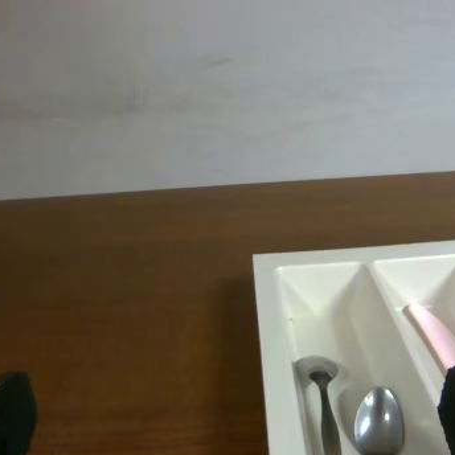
Input: How far must you still advance to be level with the spoon at 378,422 (inches)? Leave out the unit.
Output: 4.3
Input: does the gripper need to shift right to line up with the spoon at 378,422
Output: yes
Input: Does pointing the jaws straight at the spoon at 378,422 require an upward or a downward shift in the gripper camera image?
Output: down
